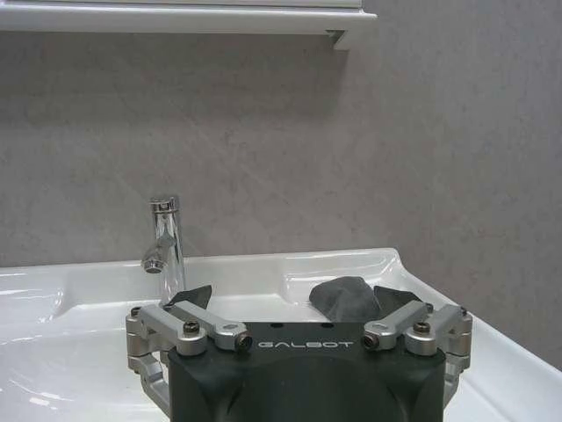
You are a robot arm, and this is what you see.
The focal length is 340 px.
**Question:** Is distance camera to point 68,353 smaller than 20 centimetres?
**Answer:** no

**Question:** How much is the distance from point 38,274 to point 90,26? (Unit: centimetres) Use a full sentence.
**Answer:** The distance from point 38,274 to point 90,26 is 39.1 centimetres.

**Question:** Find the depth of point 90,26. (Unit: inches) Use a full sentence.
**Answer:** The camera sees point 90,26 at a depth of 18.1 inches.

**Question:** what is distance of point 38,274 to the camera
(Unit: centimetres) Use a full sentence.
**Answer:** Looking through the camera, point 38,274 is about 55.4 centimetres away.

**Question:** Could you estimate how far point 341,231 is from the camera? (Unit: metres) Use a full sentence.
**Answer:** The z-distance from the camera to point 341,231 is 0.617 metres.

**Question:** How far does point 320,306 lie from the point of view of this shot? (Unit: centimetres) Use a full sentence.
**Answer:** The depth of point 320,306 is 52.0 centimetres.

